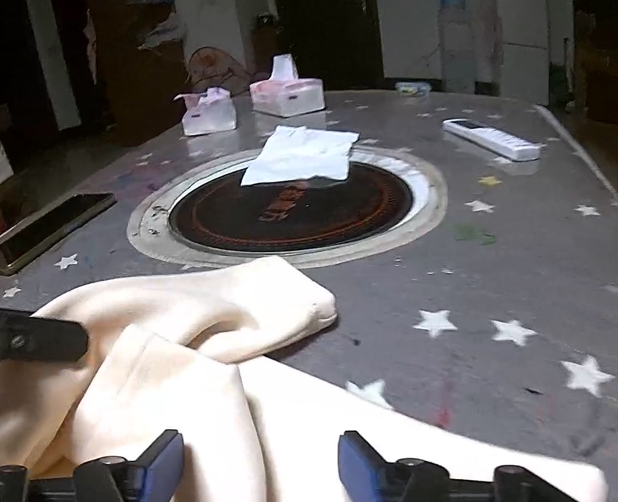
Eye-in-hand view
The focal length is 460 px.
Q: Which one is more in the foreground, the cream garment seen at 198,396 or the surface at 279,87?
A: The cream garment seen at 198,396
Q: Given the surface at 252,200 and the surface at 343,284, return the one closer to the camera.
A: The surface at 343,284
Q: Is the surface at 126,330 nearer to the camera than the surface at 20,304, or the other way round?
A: The surface at 126,330
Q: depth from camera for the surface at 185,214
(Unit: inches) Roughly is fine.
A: ~18 inches
